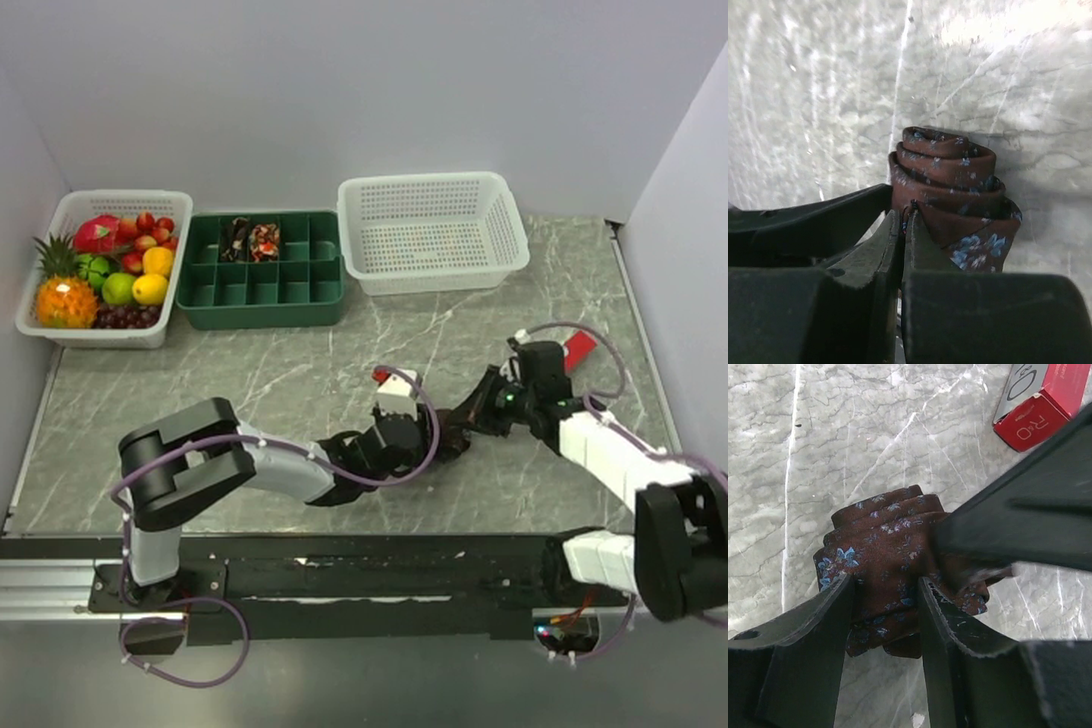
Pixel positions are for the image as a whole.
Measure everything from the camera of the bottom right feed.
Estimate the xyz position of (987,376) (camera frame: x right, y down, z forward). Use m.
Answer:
(0.069, -0.150, 0.265)

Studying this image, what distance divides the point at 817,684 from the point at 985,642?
0.168 feet

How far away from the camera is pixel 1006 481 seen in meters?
0.125

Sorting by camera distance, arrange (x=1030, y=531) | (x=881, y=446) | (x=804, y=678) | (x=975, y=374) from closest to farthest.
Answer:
(x=804, y=678) < (x=1030, y=531) < (x=881, y=446) < (x=975, y=374)

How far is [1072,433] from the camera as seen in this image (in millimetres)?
114

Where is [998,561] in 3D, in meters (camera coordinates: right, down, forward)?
(0.039, 0.007, 0.132)

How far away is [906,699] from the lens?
177mm

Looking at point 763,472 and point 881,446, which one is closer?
point 763,472

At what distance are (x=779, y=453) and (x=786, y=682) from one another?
146 mm

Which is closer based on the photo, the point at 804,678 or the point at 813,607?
the point at 804,678

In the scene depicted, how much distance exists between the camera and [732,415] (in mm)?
163

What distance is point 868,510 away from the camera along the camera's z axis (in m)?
0.160

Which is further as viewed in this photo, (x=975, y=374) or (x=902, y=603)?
(x=975, y=374)

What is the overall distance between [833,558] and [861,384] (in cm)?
13.0

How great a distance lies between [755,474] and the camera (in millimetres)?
163

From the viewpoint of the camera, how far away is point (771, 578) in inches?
6.16

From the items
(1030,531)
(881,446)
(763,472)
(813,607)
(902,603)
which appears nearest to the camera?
(813,607)

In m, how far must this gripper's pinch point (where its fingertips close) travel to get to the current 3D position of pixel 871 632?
0.025

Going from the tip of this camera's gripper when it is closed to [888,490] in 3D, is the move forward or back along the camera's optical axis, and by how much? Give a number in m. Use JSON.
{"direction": "forward", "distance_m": 0.050}

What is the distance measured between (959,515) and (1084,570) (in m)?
0.053

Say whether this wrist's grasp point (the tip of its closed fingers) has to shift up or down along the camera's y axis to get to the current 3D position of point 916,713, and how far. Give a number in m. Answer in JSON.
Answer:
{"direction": "down", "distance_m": 0.083}

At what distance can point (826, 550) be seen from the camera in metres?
0.154

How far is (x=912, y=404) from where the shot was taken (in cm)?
22.1

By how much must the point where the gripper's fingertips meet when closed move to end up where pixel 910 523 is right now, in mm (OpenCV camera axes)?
(13, -30, 1)

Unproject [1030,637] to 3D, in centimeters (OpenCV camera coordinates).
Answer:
(9.2, 7.0, 22.9)

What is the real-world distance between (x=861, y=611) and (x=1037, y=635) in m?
0.156
